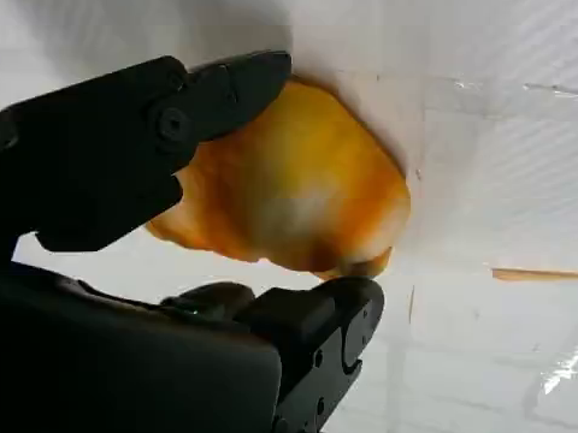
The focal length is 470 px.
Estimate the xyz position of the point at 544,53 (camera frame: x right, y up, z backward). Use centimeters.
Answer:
(6.7, 4.3, -12.4)

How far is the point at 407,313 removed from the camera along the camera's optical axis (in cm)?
25.3

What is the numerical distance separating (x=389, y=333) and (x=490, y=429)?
0.159m

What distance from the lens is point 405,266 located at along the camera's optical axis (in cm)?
21.8

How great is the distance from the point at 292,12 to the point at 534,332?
0.632 feet

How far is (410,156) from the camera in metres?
0.166

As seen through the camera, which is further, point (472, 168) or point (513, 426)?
point (513, 426)

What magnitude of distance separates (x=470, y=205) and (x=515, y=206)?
1.6 centimetres

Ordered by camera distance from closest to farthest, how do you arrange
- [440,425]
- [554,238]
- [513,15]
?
[513,15]
[554,238]
[440,425]

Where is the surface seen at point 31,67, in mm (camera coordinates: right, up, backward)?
(-102, 59, -189)

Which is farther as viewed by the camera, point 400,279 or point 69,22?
point 400,279

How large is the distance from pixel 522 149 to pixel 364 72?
0.183 ft

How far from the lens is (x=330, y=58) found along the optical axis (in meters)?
0.145

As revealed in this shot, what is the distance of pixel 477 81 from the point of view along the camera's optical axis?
0.447ft

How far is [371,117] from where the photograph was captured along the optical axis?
158 millimetres

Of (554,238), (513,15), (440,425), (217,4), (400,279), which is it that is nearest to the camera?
(513,15)

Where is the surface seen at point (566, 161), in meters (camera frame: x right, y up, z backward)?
(0.087, 0.017, -0.148)

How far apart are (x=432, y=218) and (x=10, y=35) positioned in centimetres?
17.5

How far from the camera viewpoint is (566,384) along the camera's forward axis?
26.4cm

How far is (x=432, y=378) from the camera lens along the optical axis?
310 mm

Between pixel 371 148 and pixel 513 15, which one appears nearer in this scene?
pixel 513 15

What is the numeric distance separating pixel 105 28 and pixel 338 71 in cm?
8.1

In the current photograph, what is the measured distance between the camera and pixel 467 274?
0.688 ft
